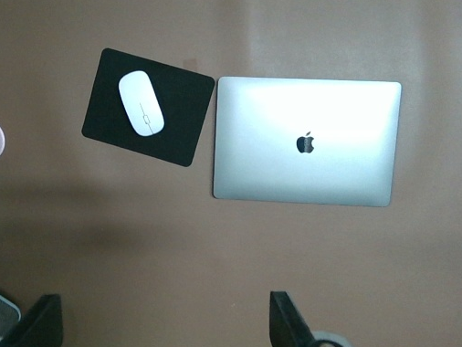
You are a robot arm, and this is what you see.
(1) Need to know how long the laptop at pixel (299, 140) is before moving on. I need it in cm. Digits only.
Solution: 30.3
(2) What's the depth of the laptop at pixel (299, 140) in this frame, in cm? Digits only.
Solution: 60.2
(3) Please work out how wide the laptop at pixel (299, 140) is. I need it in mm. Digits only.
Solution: 208
